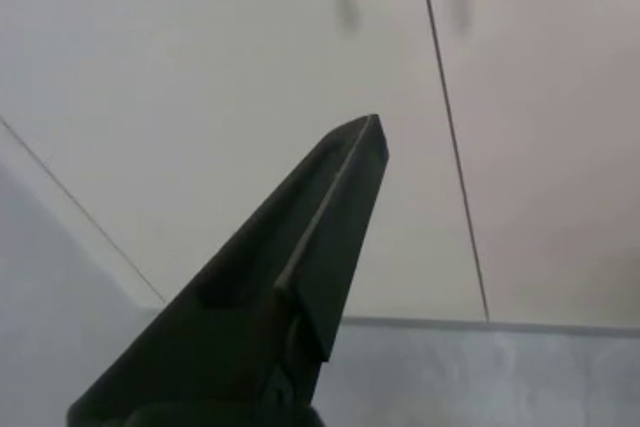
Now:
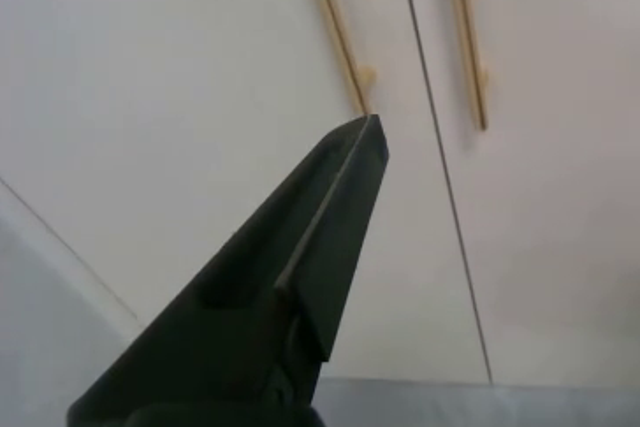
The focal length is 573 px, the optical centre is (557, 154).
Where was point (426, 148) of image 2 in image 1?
[418, 31]
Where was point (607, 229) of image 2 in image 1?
[611, 131]
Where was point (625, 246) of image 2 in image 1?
[629, 153]
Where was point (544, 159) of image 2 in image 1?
[544, 43]
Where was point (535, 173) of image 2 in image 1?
[534, 61]
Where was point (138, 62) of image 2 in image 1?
out of view
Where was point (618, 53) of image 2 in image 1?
out of view
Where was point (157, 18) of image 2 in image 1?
out of view
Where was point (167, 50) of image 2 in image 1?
out of view
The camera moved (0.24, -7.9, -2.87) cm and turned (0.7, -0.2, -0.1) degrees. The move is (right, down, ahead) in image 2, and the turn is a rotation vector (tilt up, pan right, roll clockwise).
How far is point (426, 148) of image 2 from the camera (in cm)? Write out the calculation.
Match in image 1: (418, 31)
Lens distortion: small
With the camera's turn undone = (418, 31) rotated by (-0.7, 0.2, 0.1) degrees = (421, 38)
Shift in y = 38 − 148 = -110 px
Pixels from centre = 38 − 154 = -116 px
Depth = (focal length × move down − pixels from centre × move ahead) / shift = (573 × (-7.9) − (-116) × (-2.87)) / (-110) = (-4526.7 − 332.92) / (-110) = -4859.62 / (-110) = 44.2 cm
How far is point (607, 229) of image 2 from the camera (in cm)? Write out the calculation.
Match in image 1: (611, 131)
Lens distortion: small
With the camera's turn undone = (611, 131) rotated by (-0.7, 0.2, 0.1) degrees = (613, 138)
Shift in y = 138 − 229 = -91 px
Pixels from centre = 138 − 154 = -16 px
Depth = (focal length × move down − pixels from centre × move ahead) / shift = (573 × (-7.9) − (-16) × (-2.87)) / (-91) = (-4526.7 − 45.92) / (-91) = -4572.62 / (-91) = 50.2 cm
